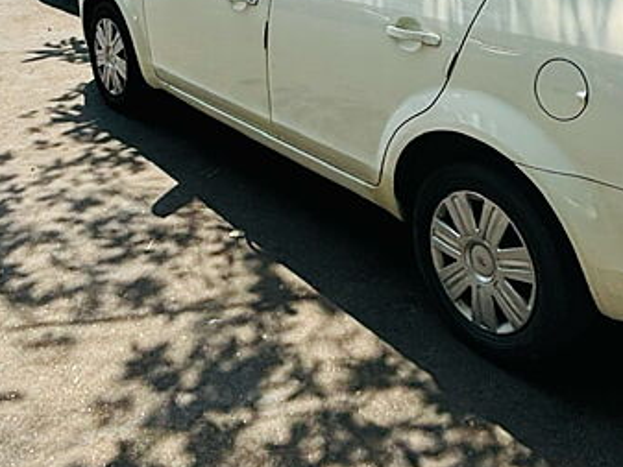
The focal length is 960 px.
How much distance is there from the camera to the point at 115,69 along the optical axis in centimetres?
563

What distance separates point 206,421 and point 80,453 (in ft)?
1.24

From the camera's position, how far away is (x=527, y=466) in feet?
9.43

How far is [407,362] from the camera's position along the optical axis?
3.40m

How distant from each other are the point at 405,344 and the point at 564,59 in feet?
4.14

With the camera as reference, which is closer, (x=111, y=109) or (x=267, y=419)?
(x=267, y=419)

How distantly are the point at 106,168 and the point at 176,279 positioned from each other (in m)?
1.33

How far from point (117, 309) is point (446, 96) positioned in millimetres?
1534

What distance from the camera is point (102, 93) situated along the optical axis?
19.4 feet

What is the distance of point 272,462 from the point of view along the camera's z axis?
2949 mm

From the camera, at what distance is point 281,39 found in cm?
390

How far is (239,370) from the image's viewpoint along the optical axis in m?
3.39

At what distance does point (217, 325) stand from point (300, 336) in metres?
0.32

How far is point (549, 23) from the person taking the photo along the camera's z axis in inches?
109

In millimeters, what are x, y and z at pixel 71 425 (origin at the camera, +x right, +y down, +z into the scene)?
(-738, 590, 3147)

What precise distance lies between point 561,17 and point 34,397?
2.07 meters

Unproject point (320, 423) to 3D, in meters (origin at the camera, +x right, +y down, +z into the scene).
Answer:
(0.03, 0.59, 3.11)

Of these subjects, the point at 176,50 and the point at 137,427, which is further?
the point at 176,50

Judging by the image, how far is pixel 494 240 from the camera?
316 cm

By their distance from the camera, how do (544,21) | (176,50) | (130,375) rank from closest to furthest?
1. (544,21)
2. (130,375)
3. (176,50)

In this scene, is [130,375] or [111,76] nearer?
[130,375]

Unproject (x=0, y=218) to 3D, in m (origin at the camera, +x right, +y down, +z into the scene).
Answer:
(-1.40, -0.08, 4.56)

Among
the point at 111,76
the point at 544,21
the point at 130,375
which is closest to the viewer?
the point at 544,21
